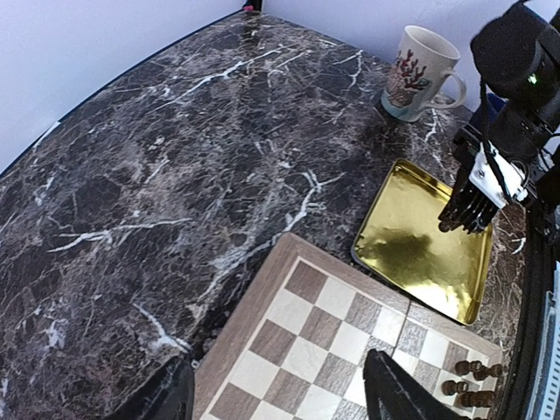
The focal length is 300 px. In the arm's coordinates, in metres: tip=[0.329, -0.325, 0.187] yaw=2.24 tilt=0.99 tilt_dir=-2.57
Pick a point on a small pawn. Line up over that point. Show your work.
Small pawn: at (464, 367)
Going straight down, the gripper lands at: (254, 377)
Gap right in the picture ≈ 0.200 m
Gap up in the picture ≈ -0.013 m, ignoring height (the point only appears above the landing spot because of the viewpoint)
Picture right, in the arm's axes = (cos(yaw), sin(yaw)) = (cos(2.24), sin(2.24)) = (-0.620, 0.784)
Picture up, in the arm's axes = (-sin(yaw), cos(yaw)) = (-0.784, -0.620)
Move = gap right × picture right + gap up × picture up = 0.200 × (-0.620, 0.784) + (-0.013) × (-0.784, -0.620) = (-0.114, 0.165) m
Goal = tip + move = (0.329, -0.325) + (-0.114, 0.165) = (0.215, -0.160) m
Distance to move = √((-0.114)² + 0.165²) = 0.201 m
Lined up before the move (within 0.02 m)? 0.201 ≥ 0.02, so no
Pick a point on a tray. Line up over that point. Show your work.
Tray: at (440, 267)
Going straight down, the gripper lands at: (254, 377)
Gap right in the picture ≈ 0.217 m
Gap up in the picture ≈ 0.107 m
Picture right, in the arm's axes = (cos(yaw), sin(yaw)) = (cos(2.24), sin(2.24)) = (-0.620, 0.784)
Picture up, in the arm's axes = (-sin(yaw), cos(yaw)) = (-0.784, -0.620)
Move = gap right × picture right + gap up × picture up = 0.217 × (-0.620, 0.784) + 0.107 × (-0.784, -0.620) = (-0.218, 0.104) m
Goal = tip + move = (0.329, -0.325) + (-0.218, 0.104) = (0.111, -0.221) m
Distance to move = √((-0.218)² + 0.104²) = 0.242 m
Lined up before the move (within 0.02 m)? 0.242 ≥ 0.02, so no
